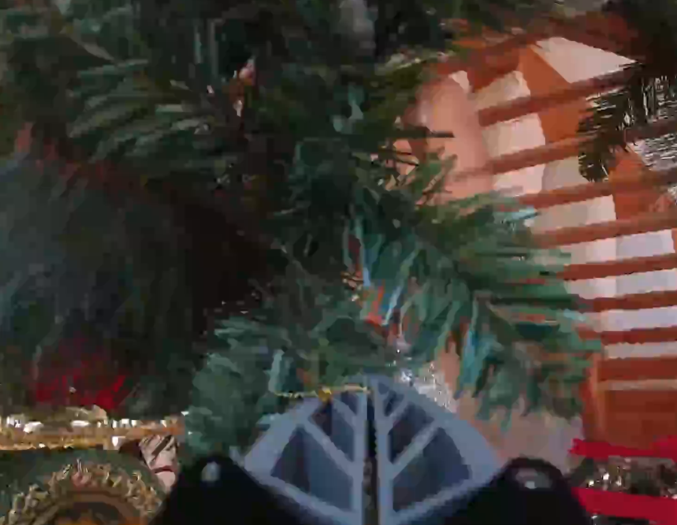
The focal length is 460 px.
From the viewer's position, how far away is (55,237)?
0.150m

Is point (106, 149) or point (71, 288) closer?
point (106, 149)

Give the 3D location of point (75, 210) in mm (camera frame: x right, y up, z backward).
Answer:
(-87, 17, -146)

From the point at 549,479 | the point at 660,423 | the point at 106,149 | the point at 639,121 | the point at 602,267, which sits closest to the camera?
the point at 549,479

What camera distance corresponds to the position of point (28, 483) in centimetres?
45.0

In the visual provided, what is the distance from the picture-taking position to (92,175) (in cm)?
14.1

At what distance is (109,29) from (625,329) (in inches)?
36.99

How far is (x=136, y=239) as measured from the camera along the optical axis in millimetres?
160

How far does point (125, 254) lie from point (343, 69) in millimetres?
102

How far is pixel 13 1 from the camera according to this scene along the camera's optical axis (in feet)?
0.327

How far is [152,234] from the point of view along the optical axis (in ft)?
0.529

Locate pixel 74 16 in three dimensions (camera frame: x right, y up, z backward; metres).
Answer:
(-0.069, 0.064, -0.109)

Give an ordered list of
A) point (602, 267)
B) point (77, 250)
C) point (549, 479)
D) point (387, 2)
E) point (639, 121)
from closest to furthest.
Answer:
point (549, 479)
point (387, 2)
point (77, 250)
point (639, 121)
point (602, 267)

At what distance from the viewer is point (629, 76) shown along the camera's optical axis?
31.1 centimetres

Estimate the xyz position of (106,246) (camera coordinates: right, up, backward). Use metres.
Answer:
(-0.081, 0.006, -0.157)

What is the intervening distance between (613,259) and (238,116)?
0.756m

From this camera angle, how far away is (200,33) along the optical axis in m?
0.145

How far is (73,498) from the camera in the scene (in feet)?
1.591

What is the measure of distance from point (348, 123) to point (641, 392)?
1.003 meters

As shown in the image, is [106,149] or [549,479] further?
[106,149]

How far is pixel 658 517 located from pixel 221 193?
82.7cm

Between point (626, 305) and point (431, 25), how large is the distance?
81.4cm

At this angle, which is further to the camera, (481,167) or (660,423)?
(660,423)
